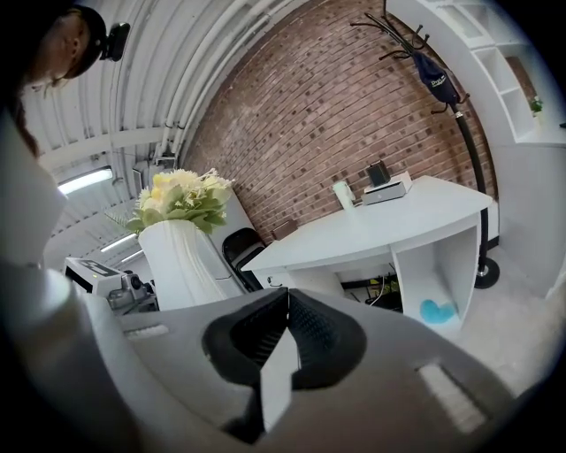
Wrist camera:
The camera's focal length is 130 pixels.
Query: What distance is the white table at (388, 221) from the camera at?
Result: Approx. 0.44m
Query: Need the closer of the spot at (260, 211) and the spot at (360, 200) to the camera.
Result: The spot at (360, 200)
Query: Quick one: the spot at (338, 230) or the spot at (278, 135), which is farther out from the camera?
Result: The spot at (278, 135)
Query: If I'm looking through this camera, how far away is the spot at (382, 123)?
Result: Approx. 0.62m
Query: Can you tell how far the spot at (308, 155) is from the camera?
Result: Approx. 0.96m
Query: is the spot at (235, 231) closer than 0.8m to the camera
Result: No
